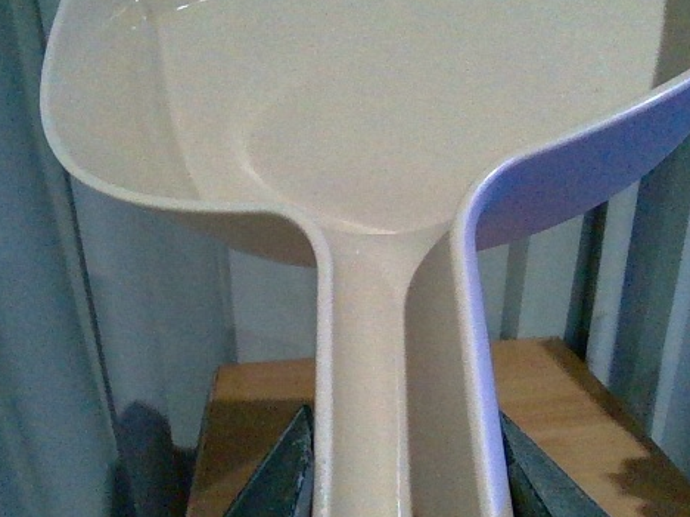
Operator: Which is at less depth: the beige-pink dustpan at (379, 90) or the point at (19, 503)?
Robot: The beige-pink dustpan at (379, 90).
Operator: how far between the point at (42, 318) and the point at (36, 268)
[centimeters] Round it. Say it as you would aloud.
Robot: Six centimetres.
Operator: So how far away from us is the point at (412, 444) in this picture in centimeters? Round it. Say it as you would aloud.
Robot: Ten centimetres.
